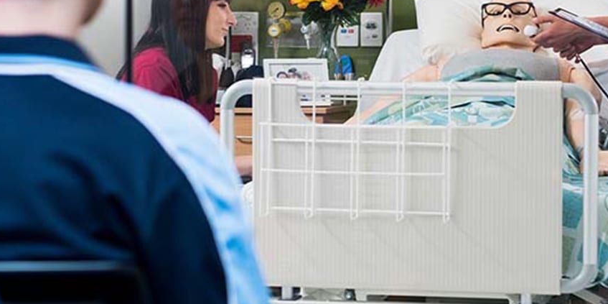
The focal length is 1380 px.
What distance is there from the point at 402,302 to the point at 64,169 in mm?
1909

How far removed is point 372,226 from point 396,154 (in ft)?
0.51

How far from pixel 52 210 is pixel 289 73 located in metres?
1.91

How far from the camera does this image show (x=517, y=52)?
2901 mm

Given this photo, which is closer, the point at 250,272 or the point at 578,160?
the point at 250,272

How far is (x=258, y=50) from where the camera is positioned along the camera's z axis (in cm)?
301

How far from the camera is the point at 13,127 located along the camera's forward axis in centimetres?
112

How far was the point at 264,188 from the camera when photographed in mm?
2911

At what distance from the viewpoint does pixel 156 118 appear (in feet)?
3.87

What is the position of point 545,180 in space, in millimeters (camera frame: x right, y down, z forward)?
(482, 55, 2802)

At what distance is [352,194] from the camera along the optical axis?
286cm

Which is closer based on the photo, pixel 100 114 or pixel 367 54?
pixel 100 114

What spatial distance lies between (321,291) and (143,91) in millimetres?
1809

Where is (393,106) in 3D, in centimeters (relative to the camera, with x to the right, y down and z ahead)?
(19, -10, 294)

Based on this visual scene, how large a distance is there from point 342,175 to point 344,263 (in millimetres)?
182

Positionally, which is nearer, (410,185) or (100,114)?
(100,114)

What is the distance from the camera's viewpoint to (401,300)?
3.06 meters

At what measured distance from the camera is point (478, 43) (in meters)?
2.91

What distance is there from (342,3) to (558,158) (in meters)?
0.56

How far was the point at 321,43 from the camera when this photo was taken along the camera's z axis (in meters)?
2.98

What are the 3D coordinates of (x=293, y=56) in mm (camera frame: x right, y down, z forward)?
(-22, -208, 3005)
